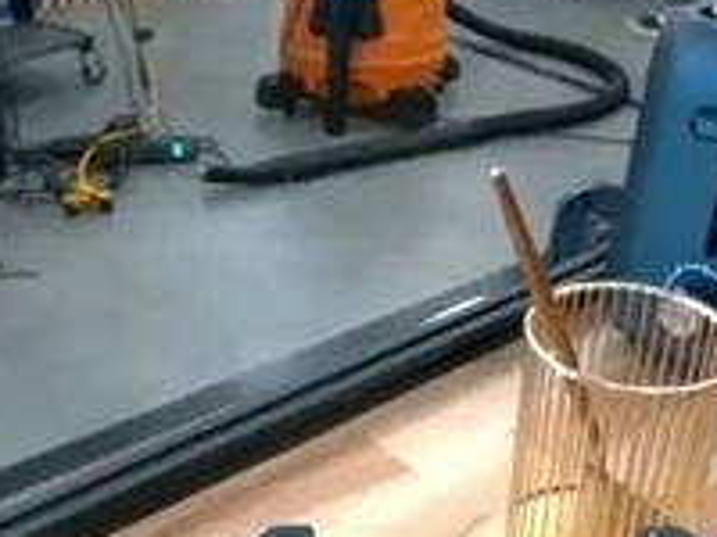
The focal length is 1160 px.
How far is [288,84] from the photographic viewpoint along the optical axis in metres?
3.63

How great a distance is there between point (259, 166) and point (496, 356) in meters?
2.58

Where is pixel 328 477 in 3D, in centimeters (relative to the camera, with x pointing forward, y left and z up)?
(50.5, 1.3, -9.2)

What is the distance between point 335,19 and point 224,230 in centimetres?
90.6

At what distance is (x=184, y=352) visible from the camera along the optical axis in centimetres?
230.7

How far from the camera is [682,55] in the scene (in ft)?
1.76

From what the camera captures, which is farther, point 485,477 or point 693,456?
point 485,477

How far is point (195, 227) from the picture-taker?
2.83 metres

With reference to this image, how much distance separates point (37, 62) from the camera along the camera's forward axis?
3820 millimetres

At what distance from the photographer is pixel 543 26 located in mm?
4471

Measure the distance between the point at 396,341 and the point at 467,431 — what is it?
0.07 meters

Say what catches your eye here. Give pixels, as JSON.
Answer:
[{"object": "little wire holder", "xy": [625, 445]}]

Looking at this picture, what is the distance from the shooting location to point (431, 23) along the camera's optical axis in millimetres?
3538

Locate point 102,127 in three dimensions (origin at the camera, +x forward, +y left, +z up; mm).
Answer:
(3392, 734, 400)

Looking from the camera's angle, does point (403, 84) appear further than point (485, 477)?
Yes

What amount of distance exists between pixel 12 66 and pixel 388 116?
1.20m

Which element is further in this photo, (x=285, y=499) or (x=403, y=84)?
(x=403, y=84)

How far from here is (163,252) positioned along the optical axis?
2703 mm
